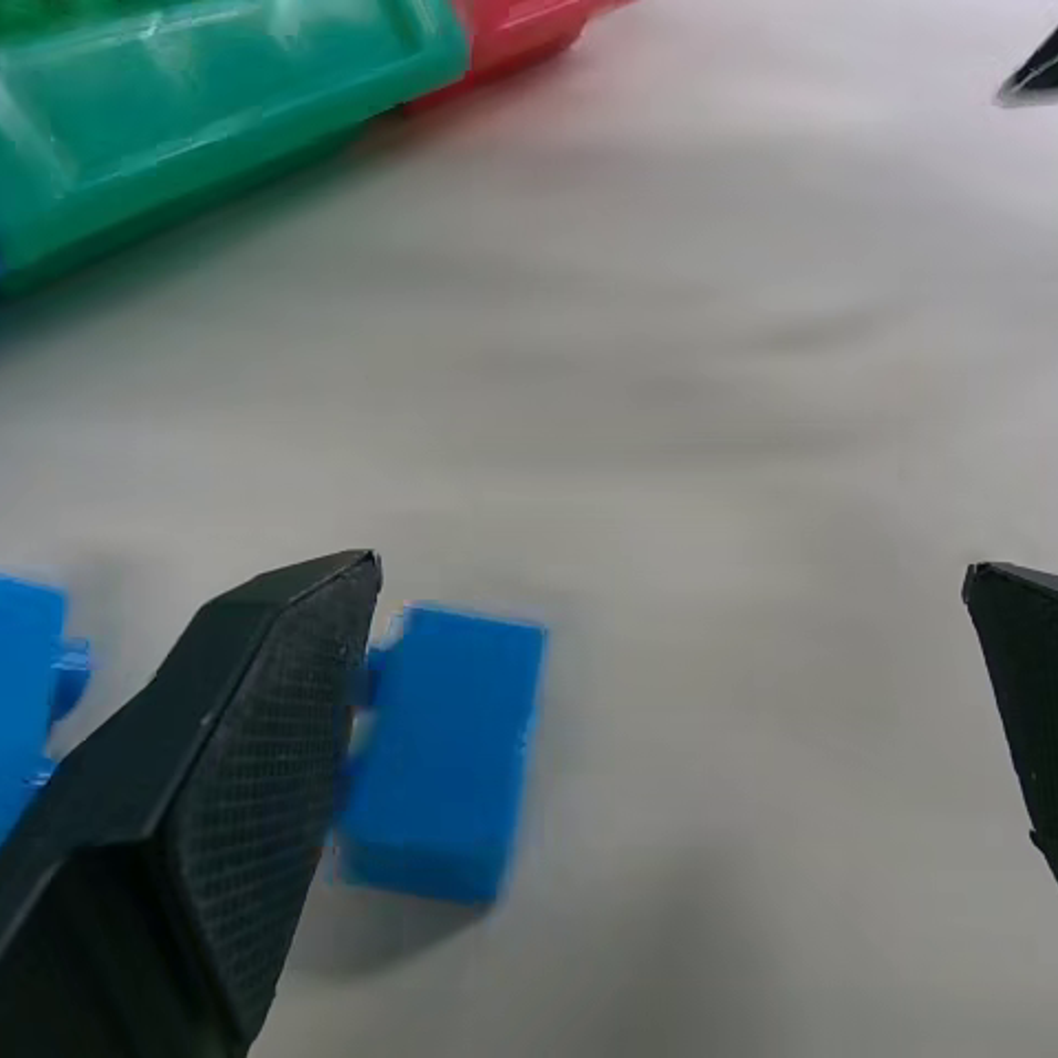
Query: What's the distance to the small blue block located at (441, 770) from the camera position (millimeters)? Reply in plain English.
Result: Depth: 104 mm.
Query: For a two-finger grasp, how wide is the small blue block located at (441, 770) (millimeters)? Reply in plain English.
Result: roughly 19 mm
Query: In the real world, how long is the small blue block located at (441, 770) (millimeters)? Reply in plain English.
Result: Somewhere around 35 mm.
